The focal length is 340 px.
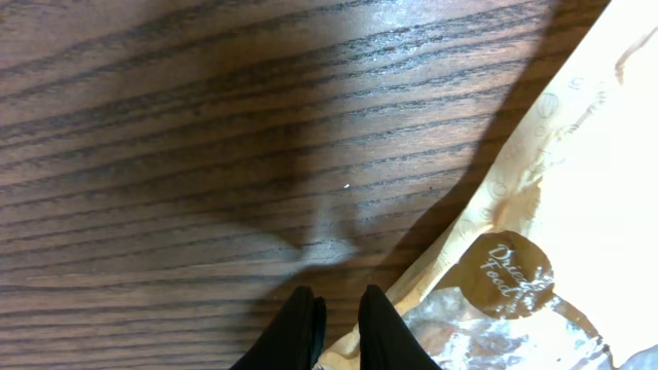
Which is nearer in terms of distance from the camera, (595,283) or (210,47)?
(210,47)

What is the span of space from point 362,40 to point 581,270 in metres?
0.100

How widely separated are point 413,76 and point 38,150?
0.108m

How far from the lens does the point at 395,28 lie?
89mm

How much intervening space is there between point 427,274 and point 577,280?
0.161ft

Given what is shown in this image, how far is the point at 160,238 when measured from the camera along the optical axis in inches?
4.19

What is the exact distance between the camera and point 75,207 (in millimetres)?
101

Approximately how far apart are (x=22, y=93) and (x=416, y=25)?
0.107 m

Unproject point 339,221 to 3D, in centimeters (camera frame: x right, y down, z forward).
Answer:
(0.3, 1.2, 10.8)

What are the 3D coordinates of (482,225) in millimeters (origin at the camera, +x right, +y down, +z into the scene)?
(48, 12, 104)

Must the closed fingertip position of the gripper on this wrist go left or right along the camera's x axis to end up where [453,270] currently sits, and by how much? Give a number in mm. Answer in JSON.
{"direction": "right", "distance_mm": 41}

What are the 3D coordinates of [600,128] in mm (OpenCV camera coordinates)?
(78, -16, 95)

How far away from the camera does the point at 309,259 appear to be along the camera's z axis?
0.369 feet

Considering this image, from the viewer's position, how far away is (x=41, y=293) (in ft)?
0.364

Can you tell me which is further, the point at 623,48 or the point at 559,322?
the point at 559,322

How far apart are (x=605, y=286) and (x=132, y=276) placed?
6.22 inches

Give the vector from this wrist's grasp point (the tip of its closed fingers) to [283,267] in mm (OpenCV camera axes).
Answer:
(-15, -6, 18)

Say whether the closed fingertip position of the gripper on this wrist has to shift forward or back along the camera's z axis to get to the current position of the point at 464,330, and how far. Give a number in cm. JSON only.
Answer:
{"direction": "forward", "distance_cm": 1.7}

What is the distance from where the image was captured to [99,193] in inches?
3.92

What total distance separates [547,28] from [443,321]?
9.4cm

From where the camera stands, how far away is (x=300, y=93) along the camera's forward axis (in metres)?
0.093

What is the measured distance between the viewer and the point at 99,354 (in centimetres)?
12.2

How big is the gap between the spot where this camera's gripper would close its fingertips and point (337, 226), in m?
0.025

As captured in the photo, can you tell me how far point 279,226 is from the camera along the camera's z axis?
0.108 m
